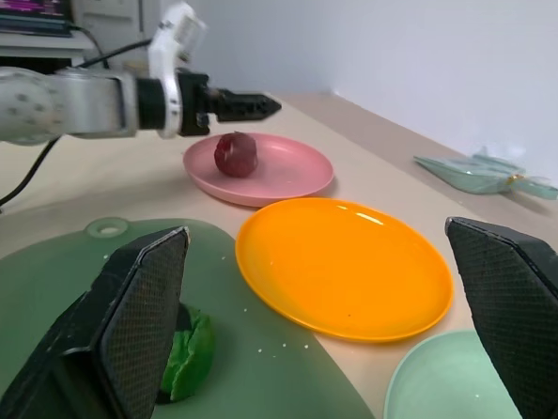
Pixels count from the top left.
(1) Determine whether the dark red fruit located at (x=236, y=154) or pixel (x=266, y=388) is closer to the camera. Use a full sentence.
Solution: Between the dark red fruit located at (x=236, y=154) and pixel (x=266, y=388), the lens is nearest to pixel (x=266, y=388).
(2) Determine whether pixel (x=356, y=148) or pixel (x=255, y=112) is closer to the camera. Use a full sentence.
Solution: Between pixel (x=356, y=148) and pixel (x=255, y=112), the lens is nearest to pixel (x=255, y=112).
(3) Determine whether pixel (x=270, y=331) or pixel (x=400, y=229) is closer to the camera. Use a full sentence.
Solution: Between pixel (x=270, y=331) and pixel (x=400, y=229), the lens is nearest to pixel (x=270, y=331).
